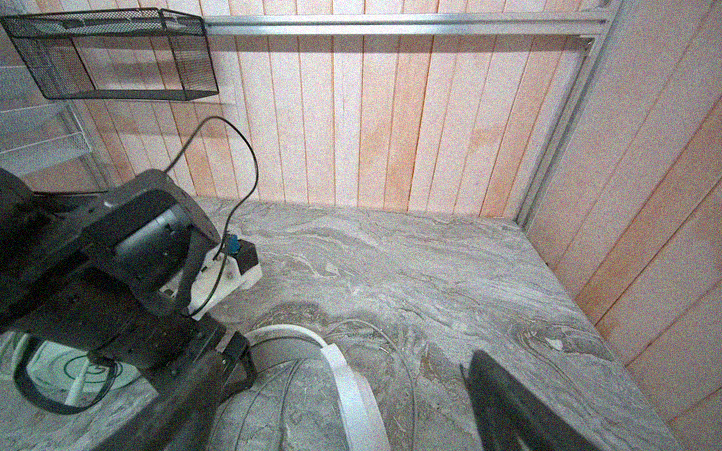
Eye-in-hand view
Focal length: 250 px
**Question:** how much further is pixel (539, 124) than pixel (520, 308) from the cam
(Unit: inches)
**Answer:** 5.4 inches

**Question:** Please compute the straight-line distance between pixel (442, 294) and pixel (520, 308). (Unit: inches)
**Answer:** 4.8 inches

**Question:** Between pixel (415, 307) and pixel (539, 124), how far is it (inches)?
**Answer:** 18.6 inches

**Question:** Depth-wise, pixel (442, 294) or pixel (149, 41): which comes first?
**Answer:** pixel (442, 294)

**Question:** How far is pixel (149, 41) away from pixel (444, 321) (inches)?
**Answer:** 32.7 inches

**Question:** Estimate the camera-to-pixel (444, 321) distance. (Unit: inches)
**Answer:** 15.5 inches

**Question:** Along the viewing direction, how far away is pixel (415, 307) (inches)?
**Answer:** 16.3 inches

